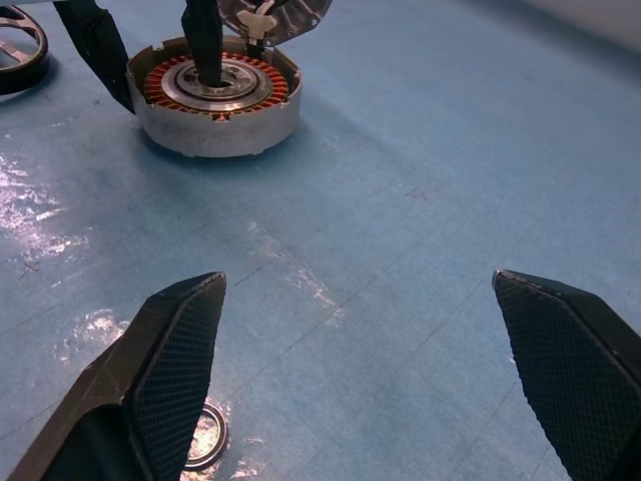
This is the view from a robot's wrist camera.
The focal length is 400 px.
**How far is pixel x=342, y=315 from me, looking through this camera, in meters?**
0.180

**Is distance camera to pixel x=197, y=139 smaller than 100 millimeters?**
No

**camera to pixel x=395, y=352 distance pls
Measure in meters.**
0.172

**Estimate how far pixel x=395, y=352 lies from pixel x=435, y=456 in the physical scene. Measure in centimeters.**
4.2

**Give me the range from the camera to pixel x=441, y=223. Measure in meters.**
0.226

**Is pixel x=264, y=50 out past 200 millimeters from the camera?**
Yes

